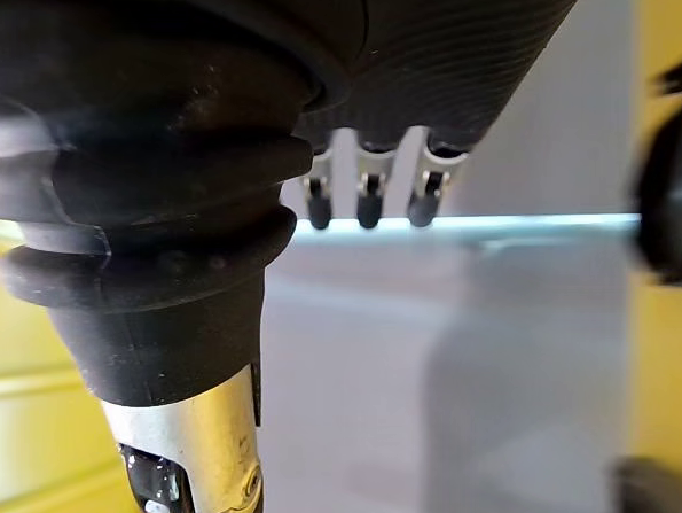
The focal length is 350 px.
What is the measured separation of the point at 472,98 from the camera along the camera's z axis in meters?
0.09

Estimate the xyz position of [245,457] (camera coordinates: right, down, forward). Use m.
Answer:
(-0.026, 0.054, 0.090)

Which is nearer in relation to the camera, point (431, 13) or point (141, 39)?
point (141, 39)

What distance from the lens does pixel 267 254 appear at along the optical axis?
0.07 meters

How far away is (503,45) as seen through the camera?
7.8cm

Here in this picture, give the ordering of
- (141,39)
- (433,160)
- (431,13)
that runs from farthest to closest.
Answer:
(433,160) > (431,13) > (141,39)

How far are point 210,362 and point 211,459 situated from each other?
1.16 inches

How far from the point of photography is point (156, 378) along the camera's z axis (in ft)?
0.23

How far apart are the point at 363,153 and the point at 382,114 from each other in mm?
42

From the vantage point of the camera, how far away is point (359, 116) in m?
0.10

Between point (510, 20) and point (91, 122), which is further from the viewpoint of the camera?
point (510, 20)

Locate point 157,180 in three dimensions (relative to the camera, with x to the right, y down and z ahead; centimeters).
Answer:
(-2.7, -1.1, 5.0)

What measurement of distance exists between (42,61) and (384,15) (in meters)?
0.05

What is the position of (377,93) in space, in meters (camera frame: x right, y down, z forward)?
(0.009, -0.041, 0.089)

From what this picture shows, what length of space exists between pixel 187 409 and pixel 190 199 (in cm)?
4.9

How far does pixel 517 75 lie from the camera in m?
0.09

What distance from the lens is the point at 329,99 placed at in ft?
0.24

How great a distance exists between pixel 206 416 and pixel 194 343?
2.1 centimetres

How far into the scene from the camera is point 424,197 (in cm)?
17.6

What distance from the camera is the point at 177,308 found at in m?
0.06

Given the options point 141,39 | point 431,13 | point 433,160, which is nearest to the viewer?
point 141,39

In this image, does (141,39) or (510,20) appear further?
(510,20)
